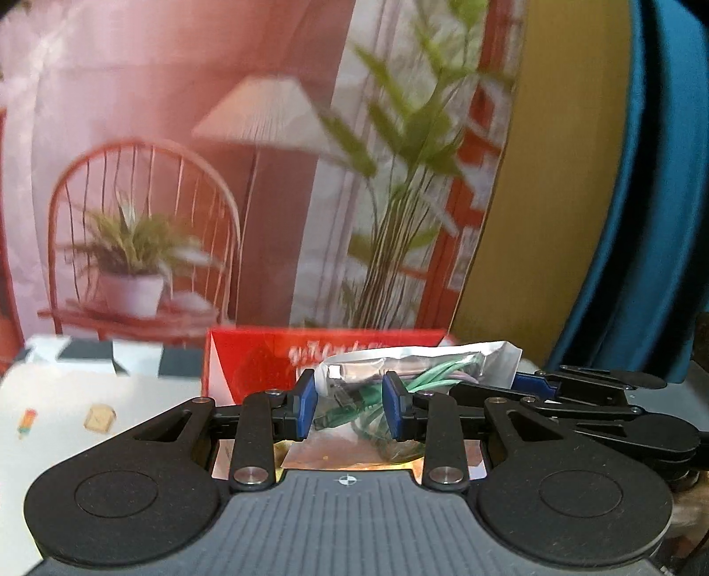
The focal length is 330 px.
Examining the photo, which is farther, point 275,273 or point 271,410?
point 275,273

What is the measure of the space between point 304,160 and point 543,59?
58.7 centimetres

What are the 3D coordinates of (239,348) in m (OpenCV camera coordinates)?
(-0.114, 0.053, 0.338)

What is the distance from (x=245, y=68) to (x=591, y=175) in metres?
0.73

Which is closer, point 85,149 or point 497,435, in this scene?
point 497,435

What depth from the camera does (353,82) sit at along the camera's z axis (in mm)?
469

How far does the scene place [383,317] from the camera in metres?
0.70

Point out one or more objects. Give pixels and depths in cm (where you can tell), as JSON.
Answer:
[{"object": "white patterned tablecloth", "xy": [67, 408]}, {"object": "blue curtain", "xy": [643, 200]}, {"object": "red open box", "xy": [248, 363], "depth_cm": 34.8}]

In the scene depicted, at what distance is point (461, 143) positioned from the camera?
1.852 feet

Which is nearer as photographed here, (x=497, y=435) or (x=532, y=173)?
(x=497, y=435)

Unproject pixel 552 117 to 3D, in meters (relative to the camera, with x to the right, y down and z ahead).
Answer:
(0.448, -0.394, 0.542)

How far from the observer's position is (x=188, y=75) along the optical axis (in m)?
0.39

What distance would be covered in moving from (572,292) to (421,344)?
1.634 feet

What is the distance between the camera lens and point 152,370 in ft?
1.34

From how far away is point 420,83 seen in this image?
19.41 inches

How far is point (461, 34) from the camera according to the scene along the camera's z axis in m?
0.46

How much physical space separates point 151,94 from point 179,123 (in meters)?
0.08

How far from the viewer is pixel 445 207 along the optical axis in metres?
0.62
